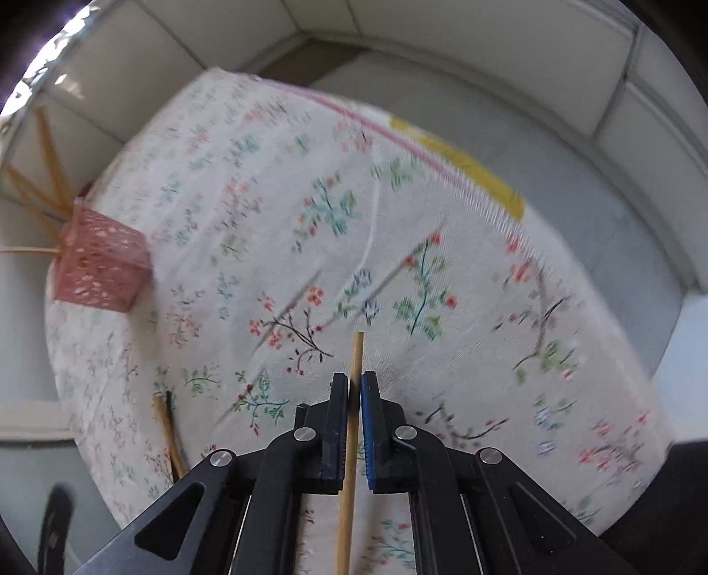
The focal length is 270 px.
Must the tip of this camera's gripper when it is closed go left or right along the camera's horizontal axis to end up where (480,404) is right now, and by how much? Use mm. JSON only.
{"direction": "right", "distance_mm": 60}

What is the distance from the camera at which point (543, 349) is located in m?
0.112

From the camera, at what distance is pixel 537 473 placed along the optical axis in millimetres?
101

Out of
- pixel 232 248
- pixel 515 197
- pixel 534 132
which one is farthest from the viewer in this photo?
pixel 534 132

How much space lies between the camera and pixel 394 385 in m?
0.133

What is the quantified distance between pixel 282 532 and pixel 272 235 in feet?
0.542

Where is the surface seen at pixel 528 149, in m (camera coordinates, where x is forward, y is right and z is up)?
(0.429, 0.376, 0.351)

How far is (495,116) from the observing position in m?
0.458

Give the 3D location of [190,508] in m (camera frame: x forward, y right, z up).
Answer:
(0.048, -0.045, -0.053)

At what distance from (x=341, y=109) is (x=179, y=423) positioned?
28.2cm

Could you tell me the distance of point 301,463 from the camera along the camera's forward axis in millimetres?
70

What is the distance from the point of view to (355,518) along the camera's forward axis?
12.5 cm

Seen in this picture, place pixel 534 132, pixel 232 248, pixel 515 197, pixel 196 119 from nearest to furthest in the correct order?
1. pixel 515 197
2. pixel 232 248
3. pixel 196 119
4. pixel 534 132

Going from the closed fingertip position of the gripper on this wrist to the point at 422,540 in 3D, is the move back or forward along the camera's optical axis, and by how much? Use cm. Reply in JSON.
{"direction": "back", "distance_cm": 8.4}

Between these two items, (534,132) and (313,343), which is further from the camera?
(534,132)

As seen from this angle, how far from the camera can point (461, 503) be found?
51 mm

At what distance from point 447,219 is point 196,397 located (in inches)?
8.11

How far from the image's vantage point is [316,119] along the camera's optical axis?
0.178m

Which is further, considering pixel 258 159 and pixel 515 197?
pixel 258 159

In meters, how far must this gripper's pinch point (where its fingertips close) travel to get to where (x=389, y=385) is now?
0.016

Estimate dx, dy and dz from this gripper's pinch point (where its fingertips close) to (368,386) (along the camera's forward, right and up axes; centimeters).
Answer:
(-2.2, 0.4, 0.6)

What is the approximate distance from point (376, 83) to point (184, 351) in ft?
2.597

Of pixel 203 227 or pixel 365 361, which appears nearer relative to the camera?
pixel 365 361

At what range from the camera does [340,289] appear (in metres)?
0.150

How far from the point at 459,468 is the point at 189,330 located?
0.650ft

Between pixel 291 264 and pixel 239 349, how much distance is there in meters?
0.064

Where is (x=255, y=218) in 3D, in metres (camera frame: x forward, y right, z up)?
(0.177, -0.071, 0.066)
